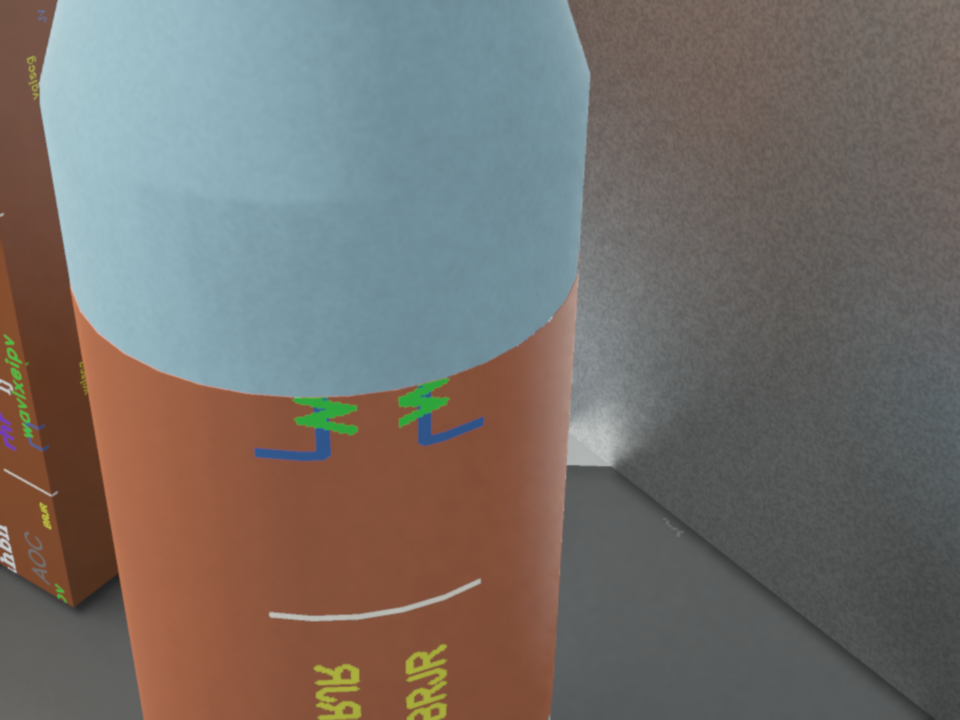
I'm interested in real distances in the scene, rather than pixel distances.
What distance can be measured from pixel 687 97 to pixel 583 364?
7.4 centimetres

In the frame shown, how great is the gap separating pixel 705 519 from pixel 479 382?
6.03 inches

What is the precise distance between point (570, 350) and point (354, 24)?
0.055 metres

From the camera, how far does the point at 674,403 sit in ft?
0.977

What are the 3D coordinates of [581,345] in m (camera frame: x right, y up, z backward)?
(0.022, 0.003, -0.317)

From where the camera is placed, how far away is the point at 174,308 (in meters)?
0.151

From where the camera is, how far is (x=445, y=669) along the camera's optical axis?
0.182 m

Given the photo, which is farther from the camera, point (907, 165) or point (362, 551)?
point (907, 165)

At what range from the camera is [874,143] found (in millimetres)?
232

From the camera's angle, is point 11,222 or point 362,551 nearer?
point 362,551

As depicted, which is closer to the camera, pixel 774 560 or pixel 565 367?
pixel 565 367

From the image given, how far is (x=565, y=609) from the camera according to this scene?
29.0 cm

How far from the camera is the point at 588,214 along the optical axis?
0.299 meters

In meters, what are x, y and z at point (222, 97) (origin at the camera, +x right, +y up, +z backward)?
(-0.024, 0.024, -0.138)

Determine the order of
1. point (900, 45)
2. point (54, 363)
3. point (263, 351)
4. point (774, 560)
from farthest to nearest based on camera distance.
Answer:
point (774, 560) → point (54, 363) → point (900, 45) → point (263, 351)

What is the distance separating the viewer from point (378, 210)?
5.59 inches

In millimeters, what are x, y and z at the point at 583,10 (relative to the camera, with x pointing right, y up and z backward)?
(19, 65, -279)

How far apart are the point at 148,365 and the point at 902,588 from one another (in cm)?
15.7

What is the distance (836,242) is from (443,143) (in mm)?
121

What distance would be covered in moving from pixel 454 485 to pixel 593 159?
139 mm

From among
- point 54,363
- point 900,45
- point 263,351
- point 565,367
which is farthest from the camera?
point 54,363

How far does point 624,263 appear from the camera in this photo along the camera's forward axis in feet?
0.969

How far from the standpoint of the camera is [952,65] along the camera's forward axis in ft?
0.707
